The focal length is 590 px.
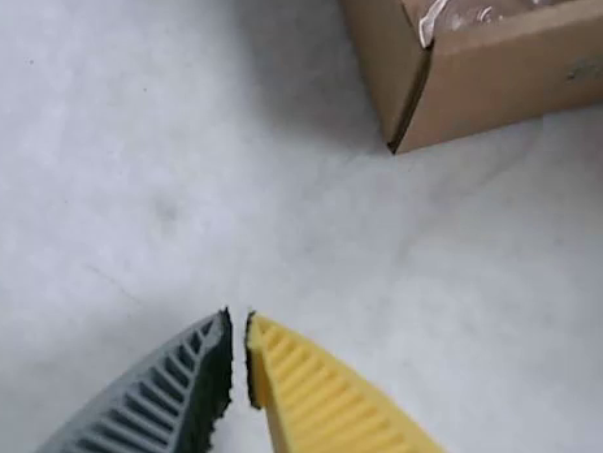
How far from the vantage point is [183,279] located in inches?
7.10

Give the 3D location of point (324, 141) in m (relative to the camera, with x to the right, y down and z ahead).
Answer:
(0.007, -0.027, 0.188)

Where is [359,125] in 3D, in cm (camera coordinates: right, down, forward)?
(1.9, -3.2, 18.9)

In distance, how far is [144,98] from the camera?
19.4 centimetres

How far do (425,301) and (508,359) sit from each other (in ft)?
0.091

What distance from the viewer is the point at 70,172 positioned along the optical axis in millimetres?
188

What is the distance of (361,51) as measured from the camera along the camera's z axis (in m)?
0.189

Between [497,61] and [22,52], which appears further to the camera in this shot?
[22,52]

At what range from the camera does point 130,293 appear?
7.05 inches

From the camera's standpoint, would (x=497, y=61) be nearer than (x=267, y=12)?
Yes

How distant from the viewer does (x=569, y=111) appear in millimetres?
189

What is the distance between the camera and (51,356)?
0.175 metres

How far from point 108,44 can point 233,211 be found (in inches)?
2.94

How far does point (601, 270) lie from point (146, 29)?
0.164 m

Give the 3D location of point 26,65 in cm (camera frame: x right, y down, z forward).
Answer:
(-9.5, -5.5, 19.8)

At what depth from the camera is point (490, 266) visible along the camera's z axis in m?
0.178

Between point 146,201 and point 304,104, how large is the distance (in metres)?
0.060

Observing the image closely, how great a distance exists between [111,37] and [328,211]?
9.7cm

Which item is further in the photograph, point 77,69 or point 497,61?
point 77,69

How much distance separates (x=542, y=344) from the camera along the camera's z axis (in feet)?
0.564

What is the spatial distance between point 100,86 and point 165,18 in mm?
33
